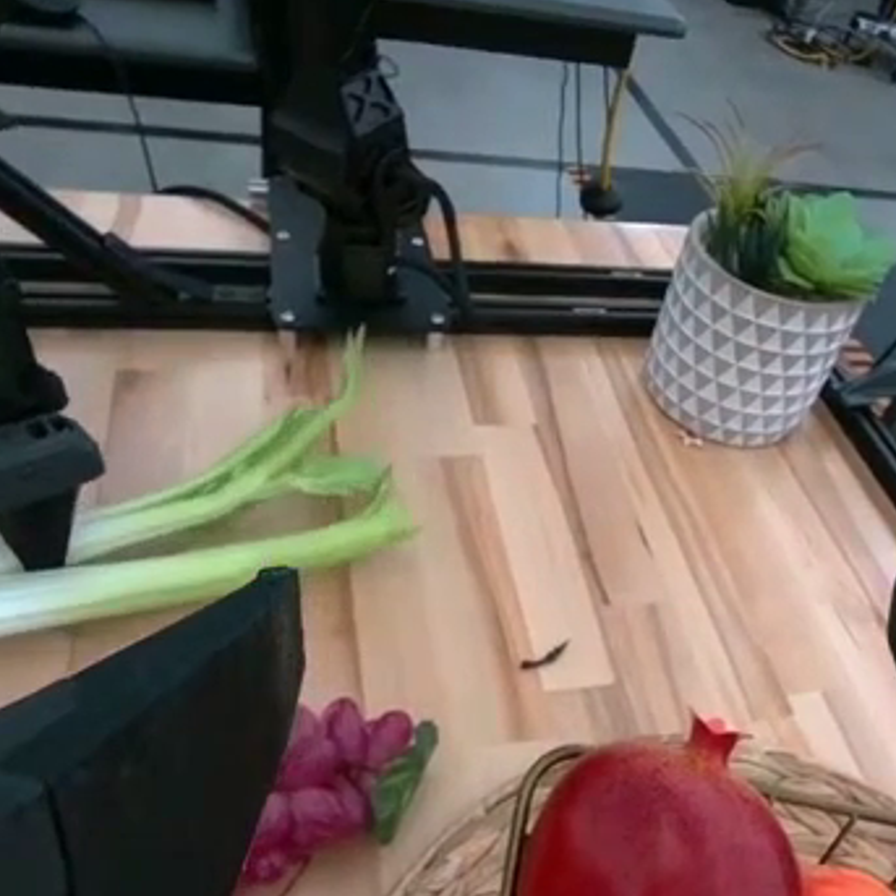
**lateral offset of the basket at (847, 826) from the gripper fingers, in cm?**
Right by 9.7 cm

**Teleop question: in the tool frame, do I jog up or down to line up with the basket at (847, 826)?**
Down

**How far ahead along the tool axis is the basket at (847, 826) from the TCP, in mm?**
About 129 mm

